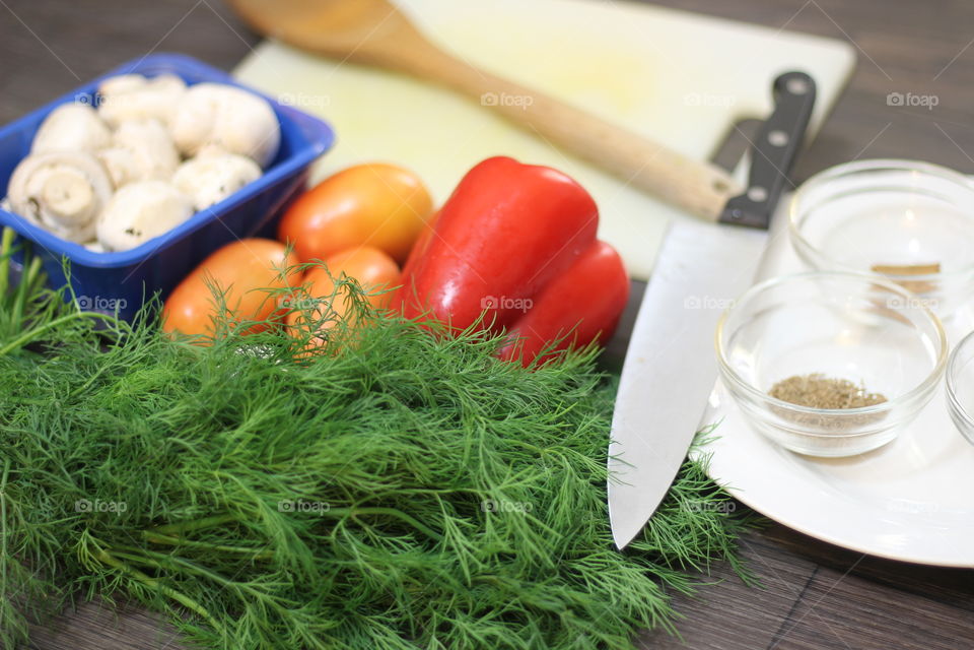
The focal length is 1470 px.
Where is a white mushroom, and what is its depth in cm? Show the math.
Position in the image: (226, 122)
Edge pixels: (176, 111), (280, 135)
Size in pixels = sqrt((280 - 176)^2 + (135 - 111)^2) = 107 px
Actual size ≈ 5.1 cm
Depth = focal length * actual size / size in pixels = 1470 * 5.1 / 107 = 70.1 cm
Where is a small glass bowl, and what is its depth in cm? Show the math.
Position in the image: (830, 348)
Edge pixels: (718, 352), (946, 361)
Size in pixels = sqrt((946 - 718)^2 + (361 - 352)^2) = 228 px
Actual size ≈ 9.8 cm
Depth = focal length * actual size / size in pixels = 1470 * 9.8 / 228 = 63.2 cm
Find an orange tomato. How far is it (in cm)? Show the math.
Position in the image: (359, 213)
Edge pixels: (278, 230), (430, 199)
Size in pixels = sqrt((430 - 278)^2 + (230 - 199)^2) = 155 px
Actual size ≈ 7.2 cm
Depth = focal length * actual size / size in pixels = 1470 * 7.2 / 155 = 68.3 cm
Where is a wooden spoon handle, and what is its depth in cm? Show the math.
Position in the image: (584, 135)
Edge pixels: (402, 56), (724, 199)
Size in pixels = sqrt((724 - 402)^2 + (199 - 56)^2) = 352 px
Actual size ≈ 17.9 cm
Depth = focal length * actual size / size in pixels = 1470 * 17.9 / 352 = 74.8 cm
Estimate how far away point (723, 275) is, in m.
0.663
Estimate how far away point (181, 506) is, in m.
0.563
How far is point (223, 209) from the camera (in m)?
0.662
